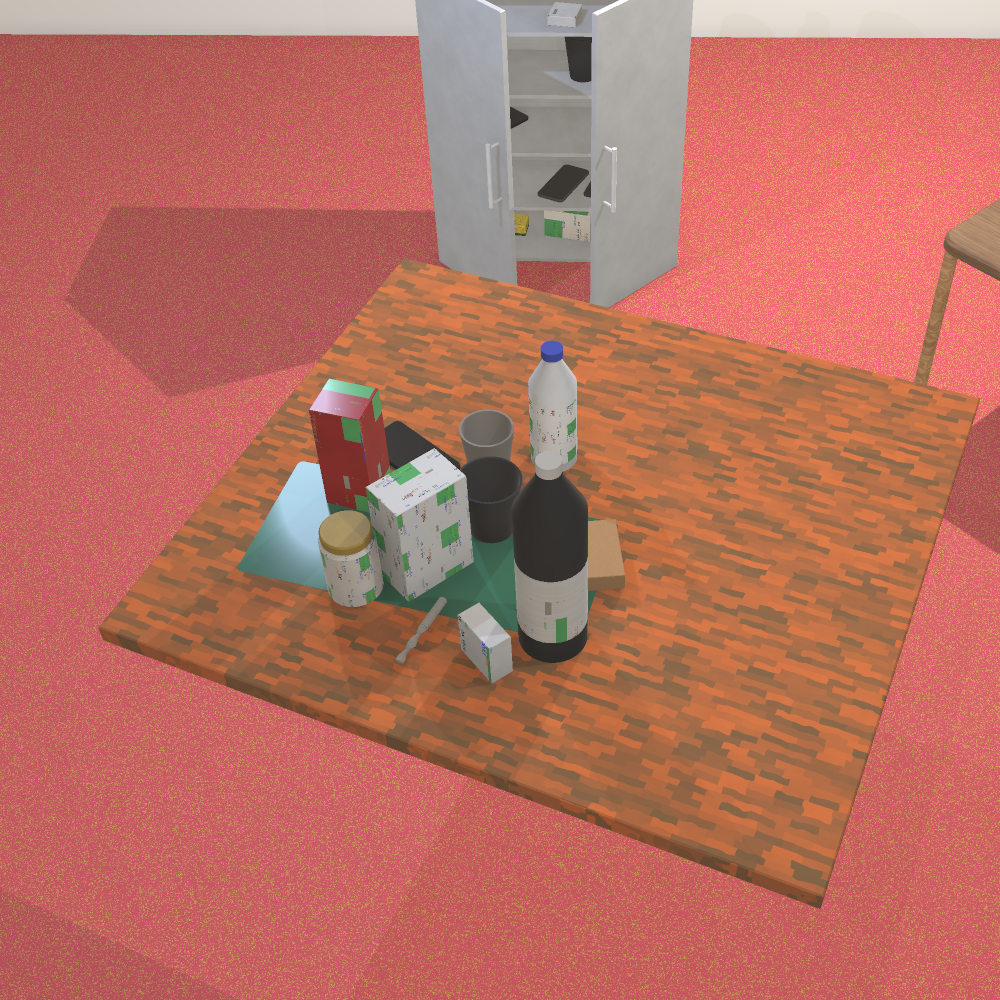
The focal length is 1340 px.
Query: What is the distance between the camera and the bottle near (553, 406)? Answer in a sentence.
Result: The camera is separated from the bottle near (553, 406) by 1.82 m.
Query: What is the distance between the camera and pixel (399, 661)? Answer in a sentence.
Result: The camera is separated from pixel (399, 661) by 1.68 m.
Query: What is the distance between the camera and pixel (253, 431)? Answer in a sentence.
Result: The camera is separated from pixel (253, 431) by 3.07 m.
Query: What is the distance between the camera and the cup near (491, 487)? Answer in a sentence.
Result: The camera is separated from the cup near (491, 487) by 1.83 m.
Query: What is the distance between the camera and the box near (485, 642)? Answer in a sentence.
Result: The camera is separated from the box near (485, 642) by 1.61 m.
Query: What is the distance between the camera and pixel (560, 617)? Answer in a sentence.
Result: The camera is separated from pixel (560, 617) by 1.61 m.
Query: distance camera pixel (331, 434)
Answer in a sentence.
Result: Measured from the camera, pixel (331, 434) is 1.78 m away.
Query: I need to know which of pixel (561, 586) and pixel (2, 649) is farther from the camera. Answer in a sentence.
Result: As for pixel (561, 586) and pixel (2, 649), the farther away is pixel (2, 649).
